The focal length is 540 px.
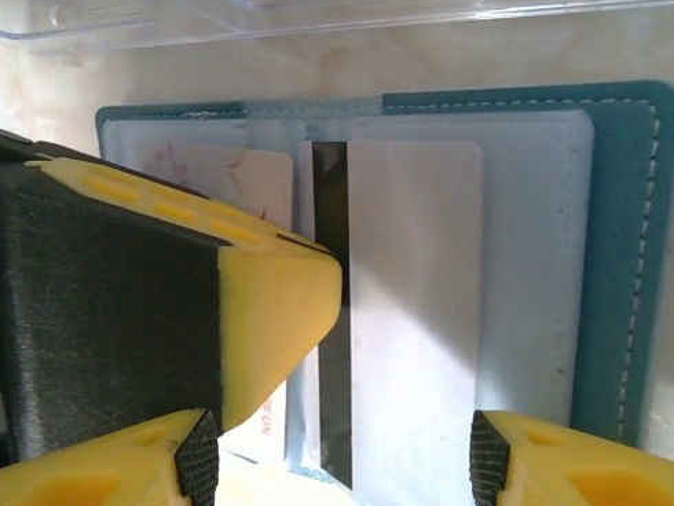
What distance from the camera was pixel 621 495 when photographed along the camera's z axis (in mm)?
72

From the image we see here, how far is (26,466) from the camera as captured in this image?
72mm

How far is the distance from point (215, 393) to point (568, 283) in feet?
0.22

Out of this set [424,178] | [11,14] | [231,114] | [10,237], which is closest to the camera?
[10,237]

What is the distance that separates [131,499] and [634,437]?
0.10 m

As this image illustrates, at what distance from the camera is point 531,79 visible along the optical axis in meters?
0.10

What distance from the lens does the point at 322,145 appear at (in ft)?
0.42

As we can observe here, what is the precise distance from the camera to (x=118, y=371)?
9.2 centimetres

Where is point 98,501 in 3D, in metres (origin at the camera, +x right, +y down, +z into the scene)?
(-0.032, 0.033, 0.073)

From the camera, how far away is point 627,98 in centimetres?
9.7

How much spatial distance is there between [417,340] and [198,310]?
0.166 ft

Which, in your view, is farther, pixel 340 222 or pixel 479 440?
pixel 340 222

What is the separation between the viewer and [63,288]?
0.280 feet

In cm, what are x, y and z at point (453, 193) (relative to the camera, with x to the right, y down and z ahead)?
(2.3, -1.2, 10.7)

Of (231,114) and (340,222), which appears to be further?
(231,114)

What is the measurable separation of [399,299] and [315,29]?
0.07m

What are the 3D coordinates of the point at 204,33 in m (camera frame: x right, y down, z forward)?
(-0.037, -0.061, 0.147)

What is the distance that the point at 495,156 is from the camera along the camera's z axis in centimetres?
10.1

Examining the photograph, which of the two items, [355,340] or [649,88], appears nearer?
[649,88]

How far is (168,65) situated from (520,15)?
0.10 metres

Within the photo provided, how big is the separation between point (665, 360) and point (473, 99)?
0.06 m

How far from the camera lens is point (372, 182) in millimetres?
119

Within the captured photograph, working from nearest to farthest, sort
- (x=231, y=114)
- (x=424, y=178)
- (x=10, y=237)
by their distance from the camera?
1. (x=10, y=237)
2. (x=424, y=178)
3. (x=231, y=114)
